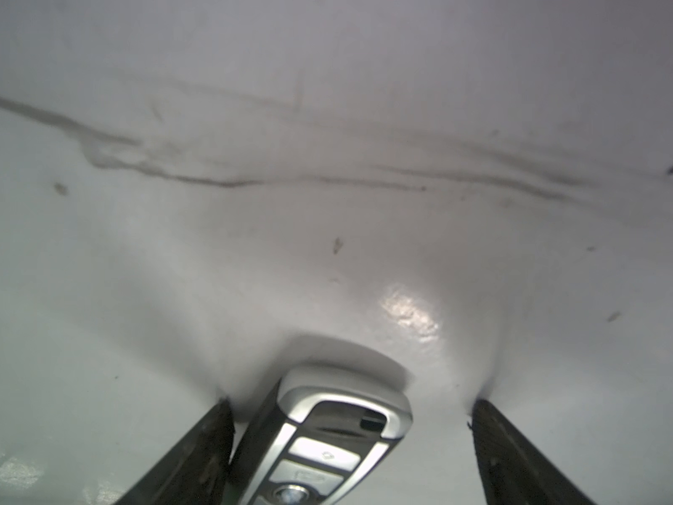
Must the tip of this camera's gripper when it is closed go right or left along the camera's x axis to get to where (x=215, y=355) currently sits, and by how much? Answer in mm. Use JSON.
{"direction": "left", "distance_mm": 37}

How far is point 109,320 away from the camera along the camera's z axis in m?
0.07

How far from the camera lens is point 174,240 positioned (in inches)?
2.44

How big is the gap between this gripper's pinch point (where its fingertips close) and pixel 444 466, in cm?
5.4

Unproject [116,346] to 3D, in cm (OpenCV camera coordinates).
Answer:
(-6.1, 2.4, 8.0)

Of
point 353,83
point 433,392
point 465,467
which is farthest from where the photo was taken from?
point 465,467

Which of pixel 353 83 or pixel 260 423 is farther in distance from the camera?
pixel 260 423

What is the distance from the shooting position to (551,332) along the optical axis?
73 mm

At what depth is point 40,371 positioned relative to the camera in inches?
3.43

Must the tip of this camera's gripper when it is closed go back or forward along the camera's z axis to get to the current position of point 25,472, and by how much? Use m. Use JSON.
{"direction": "forward", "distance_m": 0.029}

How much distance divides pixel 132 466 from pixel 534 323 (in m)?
0.16

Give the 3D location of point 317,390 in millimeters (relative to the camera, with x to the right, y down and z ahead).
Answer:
(-5, 34, 76)

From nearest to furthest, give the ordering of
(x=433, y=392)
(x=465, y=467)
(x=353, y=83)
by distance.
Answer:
(x=353, y=83) → (x=433, y=392) → (x=465, y=467)

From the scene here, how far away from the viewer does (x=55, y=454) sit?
11.6cm

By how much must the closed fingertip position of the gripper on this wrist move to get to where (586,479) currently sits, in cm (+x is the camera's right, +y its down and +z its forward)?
(10.4, 3.9, 2.1)

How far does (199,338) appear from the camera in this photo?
0.08 metres

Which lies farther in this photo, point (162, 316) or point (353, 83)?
point (162, 316)

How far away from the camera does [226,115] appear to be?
0.05 m

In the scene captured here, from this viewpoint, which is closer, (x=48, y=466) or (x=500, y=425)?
(x=500, y=425)

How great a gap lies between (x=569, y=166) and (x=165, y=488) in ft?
0.34

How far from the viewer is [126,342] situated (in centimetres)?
8.0

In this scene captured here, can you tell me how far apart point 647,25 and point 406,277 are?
0.05m

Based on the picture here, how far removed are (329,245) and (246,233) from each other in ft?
0.06

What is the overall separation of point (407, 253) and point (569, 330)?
0.05 m

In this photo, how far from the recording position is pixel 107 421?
0.333ft

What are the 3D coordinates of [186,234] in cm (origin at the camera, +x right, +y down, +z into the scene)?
(-3.2, -0.4, 6.1)
